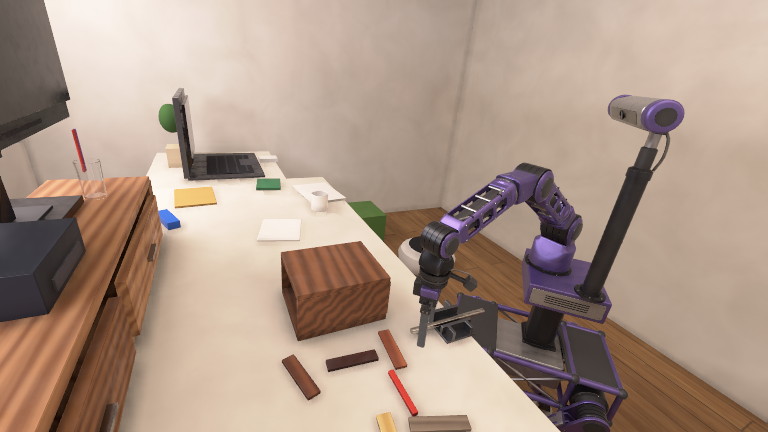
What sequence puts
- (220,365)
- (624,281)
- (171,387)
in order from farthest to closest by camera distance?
(624,281)
(220,365)
(171,387)

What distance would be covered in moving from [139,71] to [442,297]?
8.768 feet

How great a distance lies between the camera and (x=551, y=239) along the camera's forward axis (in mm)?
1175

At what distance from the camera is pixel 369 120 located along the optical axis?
10.608ft

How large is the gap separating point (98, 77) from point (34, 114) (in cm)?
179.4

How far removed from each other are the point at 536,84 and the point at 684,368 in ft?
7.17

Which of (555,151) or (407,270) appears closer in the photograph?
(407,270)

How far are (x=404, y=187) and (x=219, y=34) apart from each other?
217.0cm

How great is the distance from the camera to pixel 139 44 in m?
2.29

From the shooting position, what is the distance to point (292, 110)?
2.89 metres

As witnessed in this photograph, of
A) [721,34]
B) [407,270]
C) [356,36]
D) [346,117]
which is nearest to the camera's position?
[407,270]

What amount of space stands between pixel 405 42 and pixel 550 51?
1.24m

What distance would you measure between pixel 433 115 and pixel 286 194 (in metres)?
2.11

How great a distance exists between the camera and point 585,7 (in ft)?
7.62

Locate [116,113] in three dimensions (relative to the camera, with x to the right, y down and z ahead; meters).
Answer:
(-1.904, -0.730, 2.384)

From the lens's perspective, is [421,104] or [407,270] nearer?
[407,270]

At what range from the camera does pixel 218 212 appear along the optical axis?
166.9 centimetres

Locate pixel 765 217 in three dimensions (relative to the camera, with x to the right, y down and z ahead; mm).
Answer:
(1879, 7, 1649)

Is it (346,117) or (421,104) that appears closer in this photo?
(346,117)

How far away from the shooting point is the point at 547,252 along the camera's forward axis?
1154mm

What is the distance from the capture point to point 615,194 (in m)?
2.27

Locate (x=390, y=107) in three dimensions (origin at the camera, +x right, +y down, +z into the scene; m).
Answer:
(0.064, -1.061, 3.274)

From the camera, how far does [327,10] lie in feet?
8.86
